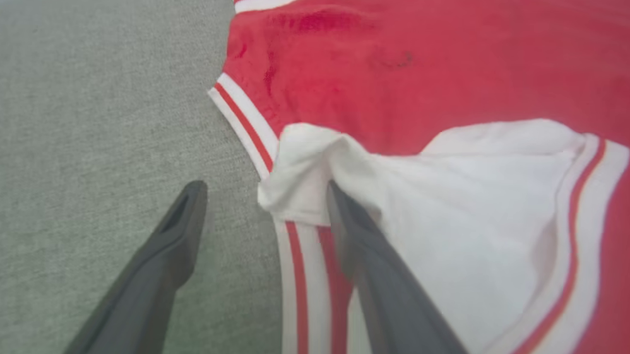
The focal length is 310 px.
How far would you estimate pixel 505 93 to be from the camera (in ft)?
0.555

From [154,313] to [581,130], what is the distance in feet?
0.658

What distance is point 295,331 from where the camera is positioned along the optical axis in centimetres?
10.7

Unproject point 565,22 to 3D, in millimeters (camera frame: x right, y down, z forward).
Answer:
(164, -101, 208)

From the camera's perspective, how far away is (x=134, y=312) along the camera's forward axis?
6.1 cm

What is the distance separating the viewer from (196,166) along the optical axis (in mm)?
133

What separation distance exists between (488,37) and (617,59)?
81mm

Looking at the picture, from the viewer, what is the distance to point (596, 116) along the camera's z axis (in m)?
0.168

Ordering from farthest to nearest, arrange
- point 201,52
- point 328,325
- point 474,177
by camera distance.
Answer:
1. point 201,52
2. point 474,177
3. point 328,325

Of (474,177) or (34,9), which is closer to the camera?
(474,177)

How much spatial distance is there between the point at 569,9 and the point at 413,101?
0.152 metres

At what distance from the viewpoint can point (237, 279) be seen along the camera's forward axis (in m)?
0.113

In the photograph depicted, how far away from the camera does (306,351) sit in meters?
0.105

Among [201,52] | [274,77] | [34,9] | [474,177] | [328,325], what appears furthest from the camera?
[34,9]

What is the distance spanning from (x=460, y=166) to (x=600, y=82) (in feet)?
0.393

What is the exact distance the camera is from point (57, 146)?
131mm

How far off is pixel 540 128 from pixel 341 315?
12.2 centimetres

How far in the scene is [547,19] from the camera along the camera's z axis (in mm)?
207

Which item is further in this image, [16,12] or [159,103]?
[16,12]

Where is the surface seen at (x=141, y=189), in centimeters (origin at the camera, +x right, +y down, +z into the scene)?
(-7.5, 0.5, 12.5)

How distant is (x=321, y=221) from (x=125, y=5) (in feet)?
0.695

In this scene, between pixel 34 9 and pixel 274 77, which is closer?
pixel 274 77

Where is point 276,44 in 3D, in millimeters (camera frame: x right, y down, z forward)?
(-21, -71, 160)
